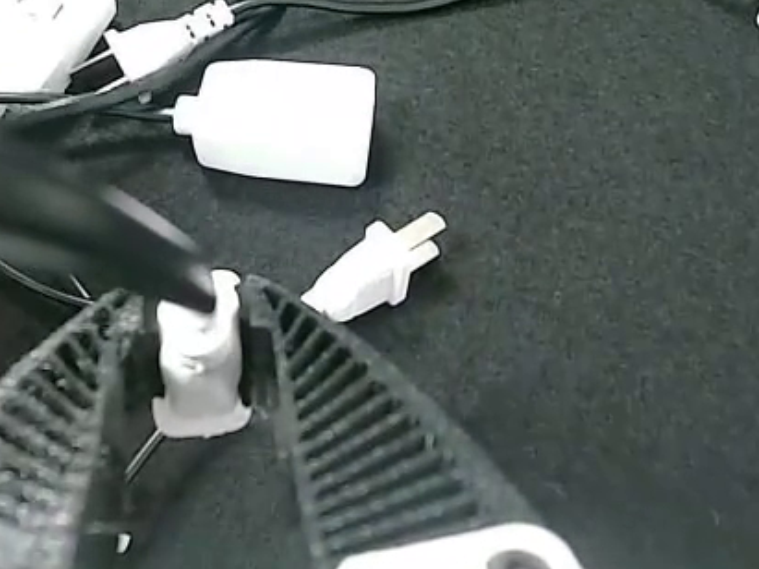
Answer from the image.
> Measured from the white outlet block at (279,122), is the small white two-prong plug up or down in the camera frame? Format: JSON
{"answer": "down"}
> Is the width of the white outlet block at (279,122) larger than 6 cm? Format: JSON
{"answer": false}
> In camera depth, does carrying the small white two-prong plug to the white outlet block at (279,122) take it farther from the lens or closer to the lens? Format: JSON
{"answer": "farther"}
